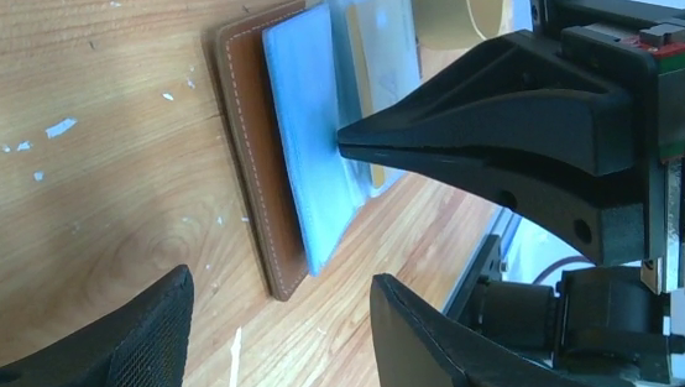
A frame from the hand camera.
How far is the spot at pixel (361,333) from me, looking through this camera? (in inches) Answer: 11.1
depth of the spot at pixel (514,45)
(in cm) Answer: 20.5
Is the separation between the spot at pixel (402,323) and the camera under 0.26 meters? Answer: yep
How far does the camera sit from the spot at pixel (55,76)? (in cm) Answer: 12.2
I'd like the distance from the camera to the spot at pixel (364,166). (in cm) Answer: 25.9
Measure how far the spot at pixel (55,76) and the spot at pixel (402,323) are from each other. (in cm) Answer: 9.9
